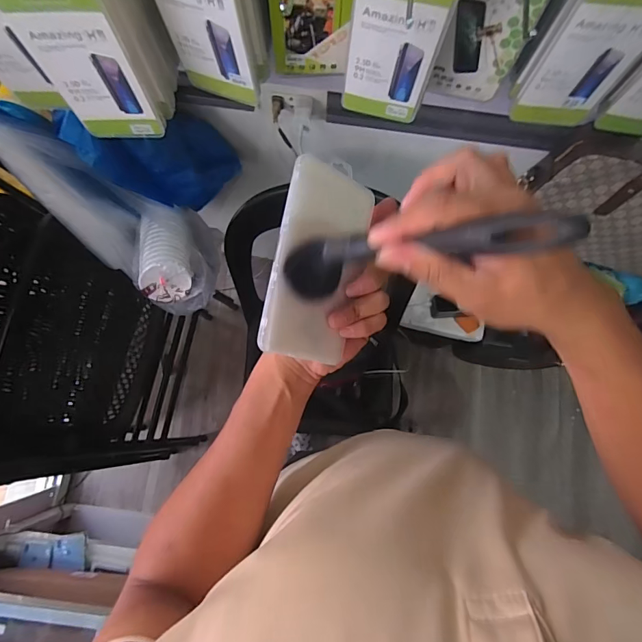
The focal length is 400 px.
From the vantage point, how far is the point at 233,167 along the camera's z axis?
837mm

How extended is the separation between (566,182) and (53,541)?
1.334m

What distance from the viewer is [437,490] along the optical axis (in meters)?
0.285

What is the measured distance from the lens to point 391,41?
384 millimetres

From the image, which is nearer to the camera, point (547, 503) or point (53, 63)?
point (53, 63)

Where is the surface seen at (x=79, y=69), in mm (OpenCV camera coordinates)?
(-242, -253, 398)

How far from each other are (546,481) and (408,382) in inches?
21.10

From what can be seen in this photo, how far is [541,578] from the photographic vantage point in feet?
0.604

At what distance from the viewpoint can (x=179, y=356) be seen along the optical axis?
3.751 ft

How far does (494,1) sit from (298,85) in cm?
32.4

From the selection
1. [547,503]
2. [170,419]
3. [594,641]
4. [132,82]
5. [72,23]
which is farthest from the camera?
[547,503]

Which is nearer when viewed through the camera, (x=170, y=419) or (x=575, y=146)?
(x=575, y=146)

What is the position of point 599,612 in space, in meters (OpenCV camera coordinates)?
(0.117, 0.123, 0.167)

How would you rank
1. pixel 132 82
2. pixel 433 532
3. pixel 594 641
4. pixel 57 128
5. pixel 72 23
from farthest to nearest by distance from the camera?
pixel 57 128 > pixel 132 82 > pixel 72 23 > pixel 433 532 > pixel 594 641

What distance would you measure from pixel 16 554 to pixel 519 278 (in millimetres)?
1202

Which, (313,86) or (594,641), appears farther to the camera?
(313,86)

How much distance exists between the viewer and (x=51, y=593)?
3.098ft

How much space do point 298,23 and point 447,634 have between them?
0.522 m

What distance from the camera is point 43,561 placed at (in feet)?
3.102

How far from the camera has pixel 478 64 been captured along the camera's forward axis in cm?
44.0

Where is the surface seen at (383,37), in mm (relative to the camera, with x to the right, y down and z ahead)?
(60, -273, 382)

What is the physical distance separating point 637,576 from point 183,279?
64.1 centimetres

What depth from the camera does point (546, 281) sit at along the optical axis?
237mm
